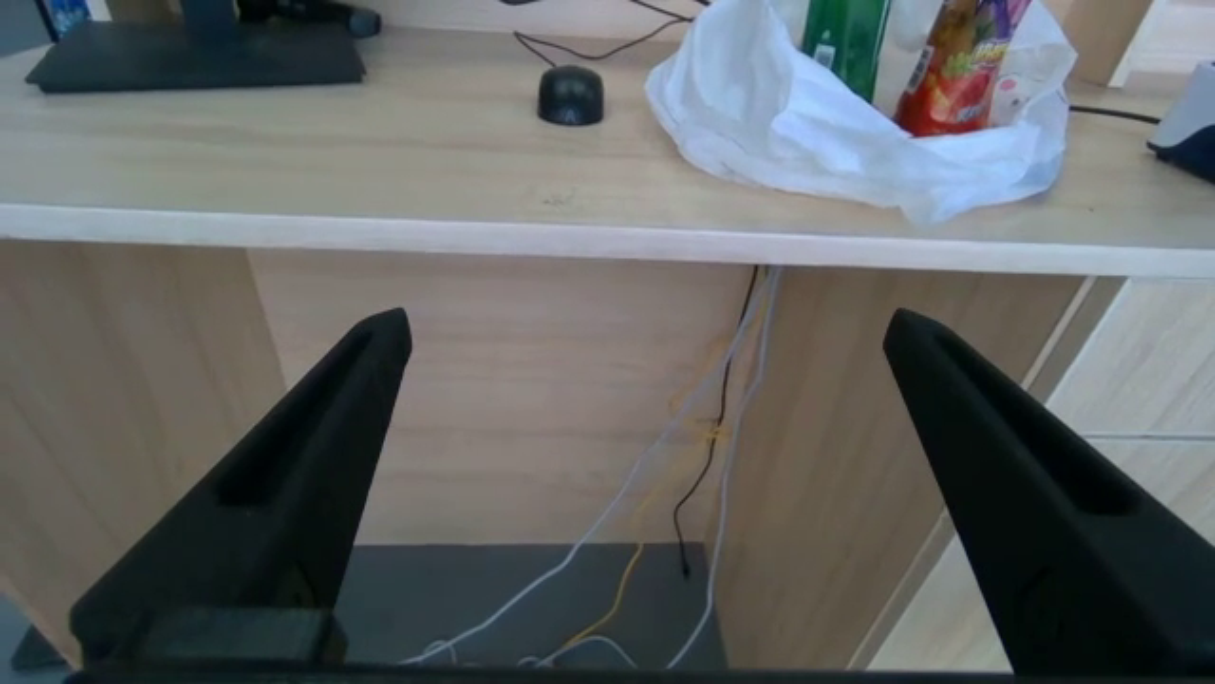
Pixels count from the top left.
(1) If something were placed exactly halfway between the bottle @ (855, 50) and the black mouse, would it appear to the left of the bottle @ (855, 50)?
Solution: yes
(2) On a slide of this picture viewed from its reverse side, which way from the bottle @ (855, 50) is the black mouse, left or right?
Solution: right
